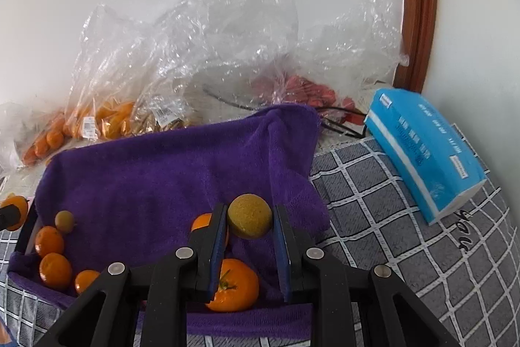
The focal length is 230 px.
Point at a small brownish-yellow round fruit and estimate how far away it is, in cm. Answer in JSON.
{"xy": [248, 212], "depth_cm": 10.8}
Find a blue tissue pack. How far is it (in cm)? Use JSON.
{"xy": [441, 170], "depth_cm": 14.5}
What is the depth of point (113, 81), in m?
0.30
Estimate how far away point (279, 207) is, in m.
0.11
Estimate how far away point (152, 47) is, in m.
0.29
